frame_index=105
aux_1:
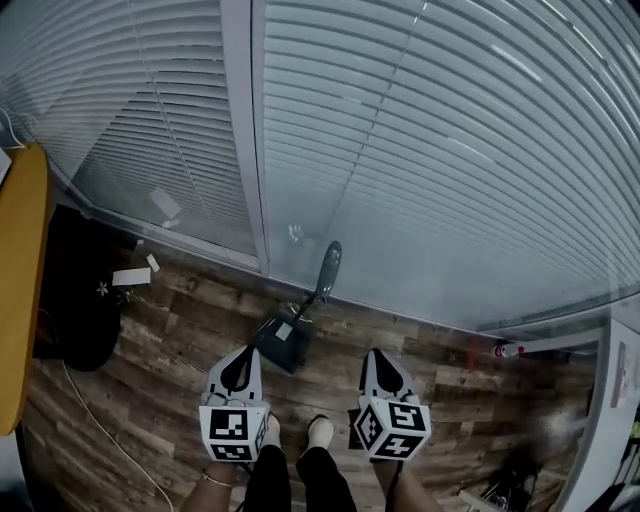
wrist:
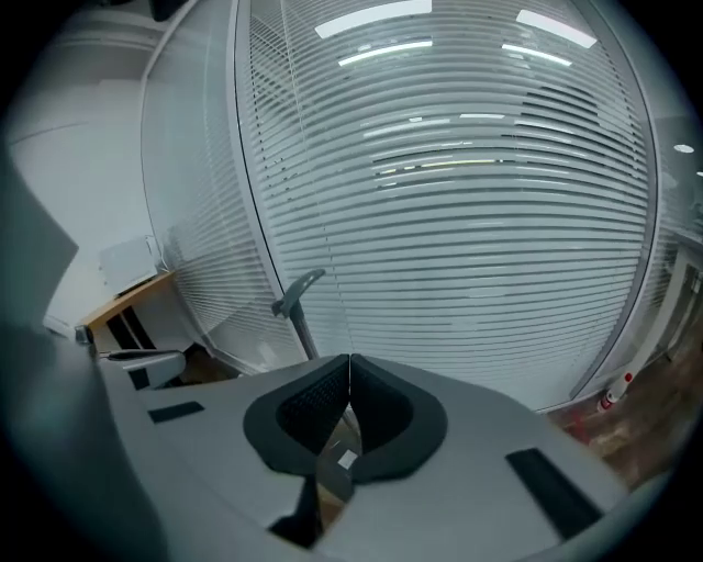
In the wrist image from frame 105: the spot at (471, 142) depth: 187 millimeters
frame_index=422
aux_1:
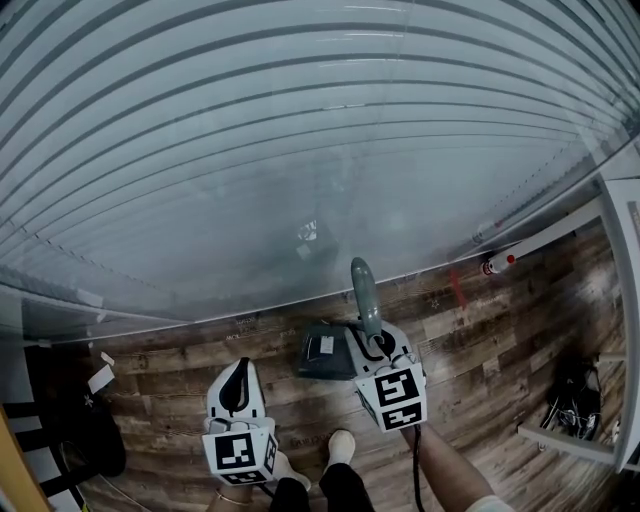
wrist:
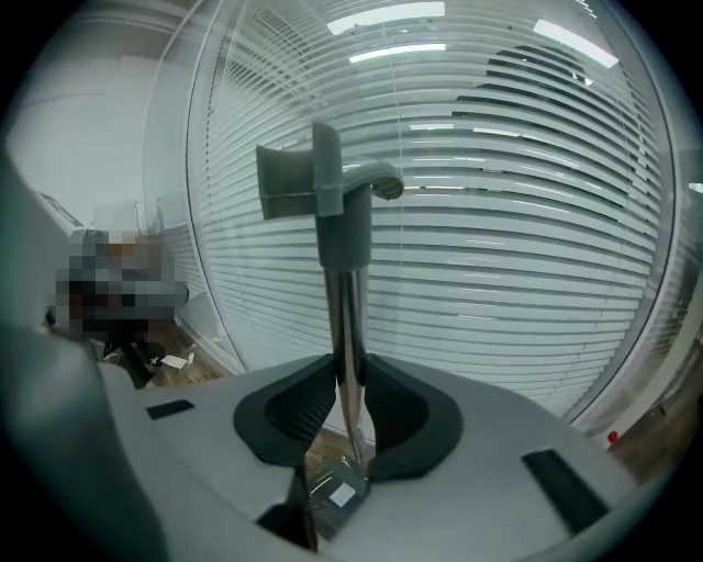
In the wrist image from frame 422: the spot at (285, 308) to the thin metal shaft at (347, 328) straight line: 290 millimeters
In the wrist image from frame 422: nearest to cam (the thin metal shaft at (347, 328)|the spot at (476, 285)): the thin metal shaft at (347, 328)
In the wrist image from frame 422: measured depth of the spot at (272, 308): 353 millimeters
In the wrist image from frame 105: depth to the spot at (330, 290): 384 millimeters
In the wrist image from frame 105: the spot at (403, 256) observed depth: 301 millimeters
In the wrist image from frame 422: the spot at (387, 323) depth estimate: 258 millimeters
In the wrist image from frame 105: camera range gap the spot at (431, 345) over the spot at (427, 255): 73 millimeters
